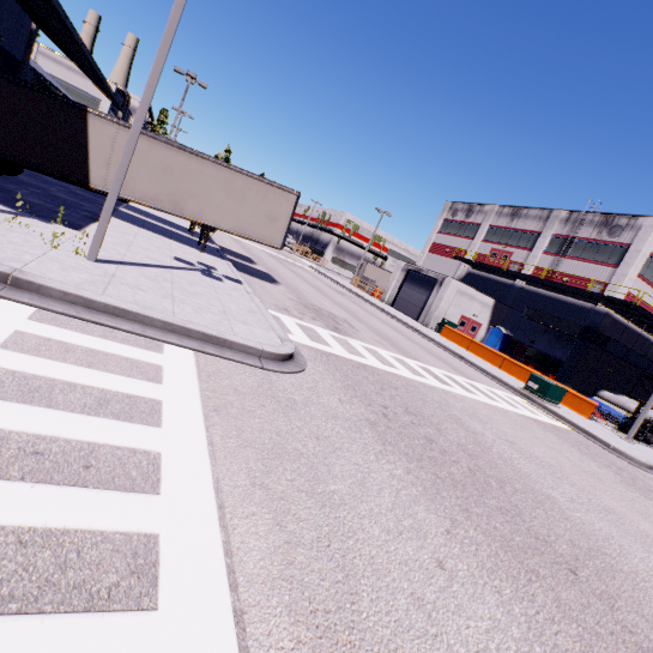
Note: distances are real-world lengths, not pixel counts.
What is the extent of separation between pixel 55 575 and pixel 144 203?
622 inches

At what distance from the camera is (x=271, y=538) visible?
3580 millimetres

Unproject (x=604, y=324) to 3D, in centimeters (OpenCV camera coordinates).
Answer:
(2161, -24, 3010)

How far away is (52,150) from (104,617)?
16.7 m

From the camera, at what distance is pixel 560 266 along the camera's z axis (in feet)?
112

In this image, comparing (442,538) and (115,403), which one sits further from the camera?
(442,538)

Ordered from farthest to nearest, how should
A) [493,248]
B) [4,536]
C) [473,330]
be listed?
[493,248] → [473,330] → [4,536]

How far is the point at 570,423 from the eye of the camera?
17969mm

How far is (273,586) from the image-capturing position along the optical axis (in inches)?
123

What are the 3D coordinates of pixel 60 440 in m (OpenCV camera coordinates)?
(-2.46, 1.05, 3.55)

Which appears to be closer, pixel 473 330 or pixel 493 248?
pixel 473 330

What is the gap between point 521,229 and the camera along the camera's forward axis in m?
38.9

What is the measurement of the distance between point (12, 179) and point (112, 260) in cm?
1538

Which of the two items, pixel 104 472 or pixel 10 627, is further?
pixel 104 472

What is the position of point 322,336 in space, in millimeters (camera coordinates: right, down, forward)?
(-132, 301, 12990)

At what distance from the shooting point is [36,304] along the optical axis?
5.76m

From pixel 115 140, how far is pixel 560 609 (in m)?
18.0

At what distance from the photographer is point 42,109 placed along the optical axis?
1342 cm

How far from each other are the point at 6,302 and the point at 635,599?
32.5ft

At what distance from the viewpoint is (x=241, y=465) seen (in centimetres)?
440

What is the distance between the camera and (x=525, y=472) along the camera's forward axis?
869cm

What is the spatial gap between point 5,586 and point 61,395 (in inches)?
87.3

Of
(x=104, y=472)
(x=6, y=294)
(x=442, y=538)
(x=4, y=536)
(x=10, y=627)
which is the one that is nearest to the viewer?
(x=10, y=627)
